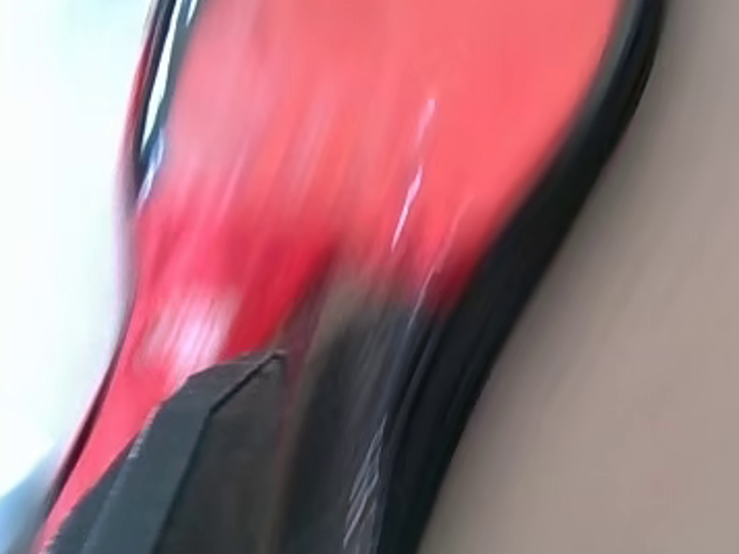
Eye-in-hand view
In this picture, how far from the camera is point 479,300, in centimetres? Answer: 21.1
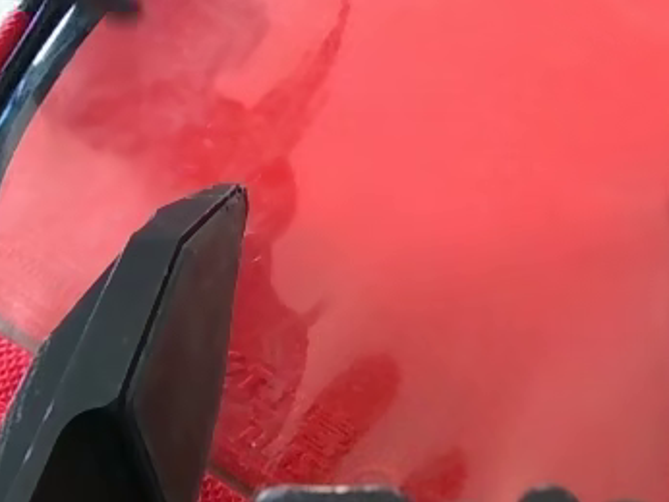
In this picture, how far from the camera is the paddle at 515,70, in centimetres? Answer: 14.5
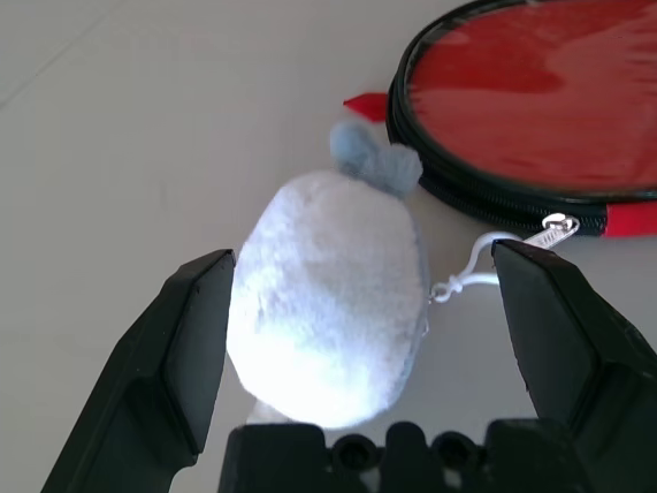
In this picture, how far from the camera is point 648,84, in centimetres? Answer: 24.7
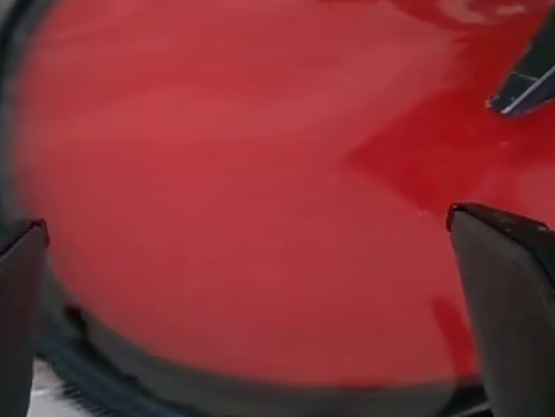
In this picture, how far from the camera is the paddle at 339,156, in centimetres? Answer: 18.1
